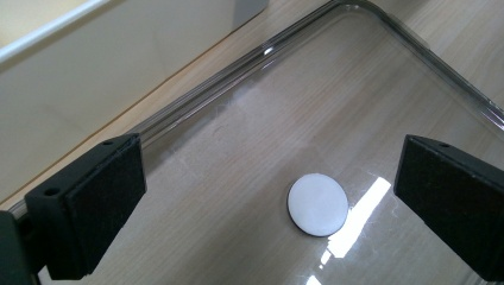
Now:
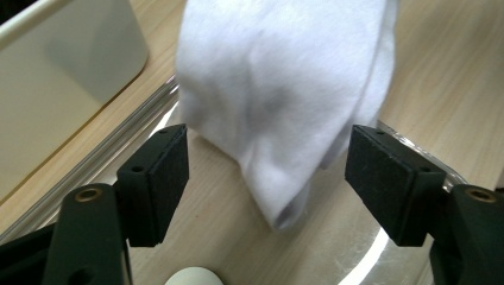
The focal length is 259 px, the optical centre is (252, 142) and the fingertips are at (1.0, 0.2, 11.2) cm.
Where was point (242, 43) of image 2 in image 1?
out of view
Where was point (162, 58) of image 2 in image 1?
[278, 4]
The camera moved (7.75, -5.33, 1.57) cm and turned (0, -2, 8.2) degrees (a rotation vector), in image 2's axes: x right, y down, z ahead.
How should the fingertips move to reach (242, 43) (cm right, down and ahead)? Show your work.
In image 1: out of view, so can't triangulate
Depth ≈ 10.7 cm
Right of the camera = (x − centre x) × depth / focal length = (242 − 252) × 10.7 / 259 = -0.4 cm
Down from the camera = (y − centre y) × depth / focal length = (43 − 142) × 10.7 / 259 = -4.1 cm
From the fingertips = (right, down, depth) − fingertips = (-0.4, -4.1, 10.7) − (1.0, 0.2, 11.2) = (-1.4, -4.3, -0.5) cm
Between the fingers? no
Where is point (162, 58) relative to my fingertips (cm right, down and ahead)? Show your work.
In image 1: (278, 4)
Lens distortion: small
Without the rotation = (278, 4) rotated by (0, 2, -8.2) degrees = (267, 1)
Shift in x = 267 − 162 = 105 px
Pixels from centre = 267 − 252 = 15 px
Depth = (focal length × move right − pixels from centre × move ahead) / shift = (259 × 7.75 − 15 × 1.57) / 105 = (2007.25 − 23.55) / 105 = 1983.7 / 105 = 18.9 cm
Right of the camera = (x − centre x) × depth / focal length = (162 − 252) × 18.9 / 259 = -6.6 cm
Down from the camera = (y − centre y) × depth / focal length = (58 − 142) × 18.9 / 259 = -6.1 cm
From the fingertips = (right, down, depth) − fingertips = (-6.6, -6.1, 18.9) − (1.0, 0.2, 11.2) = (-7.6, -6.3, 7.7) cm
Between the fingers? no
